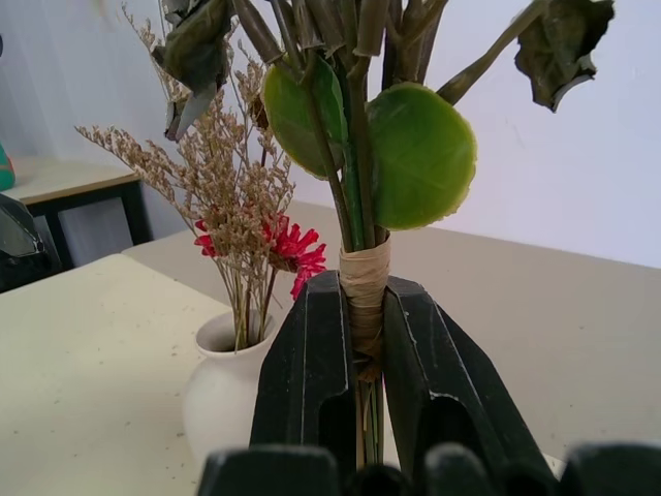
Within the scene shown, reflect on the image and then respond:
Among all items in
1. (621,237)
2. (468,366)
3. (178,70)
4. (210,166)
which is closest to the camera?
(468,366)

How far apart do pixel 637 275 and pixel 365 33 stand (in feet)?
2.052

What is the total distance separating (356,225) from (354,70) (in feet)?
0.093

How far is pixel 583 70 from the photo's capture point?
8.8 cm

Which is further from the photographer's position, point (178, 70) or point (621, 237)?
point (621, 237)

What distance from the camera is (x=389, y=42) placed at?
0.245 ft

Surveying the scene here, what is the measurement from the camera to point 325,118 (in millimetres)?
77

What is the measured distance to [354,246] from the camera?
82 millimetres

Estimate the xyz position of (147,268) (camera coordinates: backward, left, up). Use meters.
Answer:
(-0.709, 0.314, -0.035)

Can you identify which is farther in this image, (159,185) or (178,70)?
(159,185)

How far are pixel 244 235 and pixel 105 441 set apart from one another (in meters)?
0.260

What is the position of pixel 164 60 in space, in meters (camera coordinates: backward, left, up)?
(-0.094, 0.038, 0.044)

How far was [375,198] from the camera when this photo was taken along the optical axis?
78 mm

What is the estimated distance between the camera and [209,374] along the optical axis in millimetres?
235

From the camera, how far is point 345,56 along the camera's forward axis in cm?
7.1

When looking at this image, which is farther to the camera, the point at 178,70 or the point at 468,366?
the point at 178,70

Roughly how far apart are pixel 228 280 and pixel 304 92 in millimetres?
178

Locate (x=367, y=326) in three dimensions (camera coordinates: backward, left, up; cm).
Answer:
(-8.6, -0.8, -1.6)

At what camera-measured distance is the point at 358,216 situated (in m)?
0.080

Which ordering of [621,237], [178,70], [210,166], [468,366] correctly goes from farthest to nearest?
[621,237] → [210,166] → [178,70] → [468,366]

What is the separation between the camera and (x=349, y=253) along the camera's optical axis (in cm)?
8.3

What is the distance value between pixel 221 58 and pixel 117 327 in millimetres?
512
